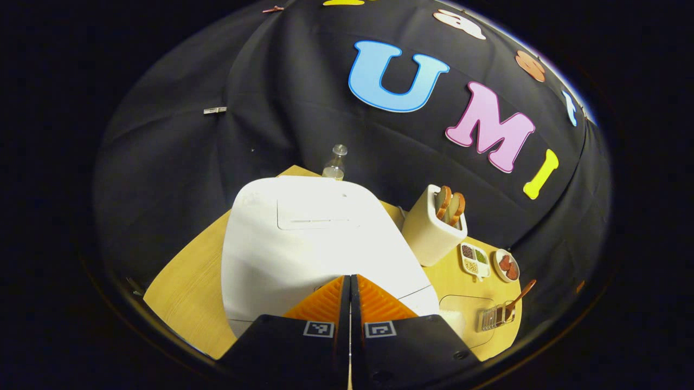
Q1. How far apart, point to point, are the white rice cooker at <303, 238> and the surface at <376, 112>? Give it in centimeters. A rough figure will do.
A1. It comes to 51 centimeters.

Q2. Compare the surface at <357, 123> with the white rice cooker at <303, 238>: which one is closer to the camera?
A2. The white rice cooker at <303, 238> is nearer.

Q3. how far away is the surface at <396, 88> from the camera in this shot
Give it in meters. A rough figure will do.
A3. The surface at <396, 88> sits about 0.44 meters away.

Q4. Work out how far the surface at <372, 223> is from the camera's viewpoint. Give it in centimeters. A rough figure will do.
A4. Somewhere near 23 centimeters.

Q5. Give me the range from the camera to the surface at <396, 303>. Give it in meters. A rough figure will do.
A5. About 0.09 meters.

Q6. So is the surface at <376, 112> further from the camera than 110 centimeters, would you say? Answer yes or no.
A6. no

